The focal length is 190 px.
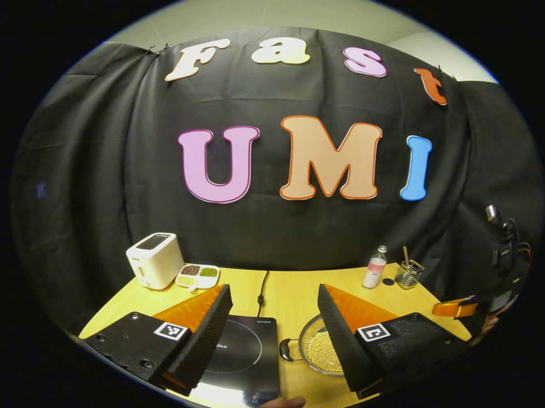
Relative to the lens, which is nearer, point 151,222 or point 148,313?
point 148,313

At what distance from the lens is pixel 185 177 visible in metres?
0.617

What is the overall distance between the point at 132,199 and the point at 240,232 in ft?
1.744

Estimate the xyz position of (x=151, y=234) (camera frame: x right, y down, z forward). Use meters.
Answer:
(-0.490, 0.139, 0.609)

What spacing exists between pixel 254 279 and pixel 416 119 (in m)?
0.987

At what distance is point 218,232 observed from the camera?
66.2 cm

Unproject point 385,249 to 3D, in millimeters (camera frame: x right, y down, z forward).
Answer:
(376, 172, 504)

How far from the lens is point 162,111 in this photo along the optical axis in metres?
0.568

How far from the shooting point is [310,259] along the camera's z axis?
0.675 meters

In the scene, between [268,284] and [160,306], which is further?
[268,284]

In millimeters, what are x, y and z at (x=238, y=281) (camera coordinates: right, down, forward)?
(-127, 322, 598)

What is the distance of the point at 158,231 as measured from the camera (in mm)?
673

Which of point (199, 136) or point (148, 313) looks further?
point (199, 136)

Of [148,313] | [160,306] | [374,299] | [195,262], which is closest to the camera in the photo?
[148,313]

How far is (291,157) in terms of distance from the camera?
0.572m

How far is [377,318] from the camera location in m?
0.076

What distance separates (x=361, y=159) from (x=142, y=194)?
0.879 meters

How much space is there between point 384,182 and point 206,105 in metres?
0.743

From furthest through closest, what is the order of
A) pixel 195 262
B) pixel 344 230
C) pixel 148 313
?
1. pixel 195 262
2. pixel 344 230
3. pixel 148 313

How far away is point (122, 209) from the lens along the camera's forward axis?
60.6 centimetres

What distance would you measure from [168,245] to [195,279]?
16.9 centimetres

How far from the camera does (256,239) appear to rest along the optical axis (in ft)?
2.171

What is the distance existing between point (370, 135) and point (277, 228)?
1.674ft
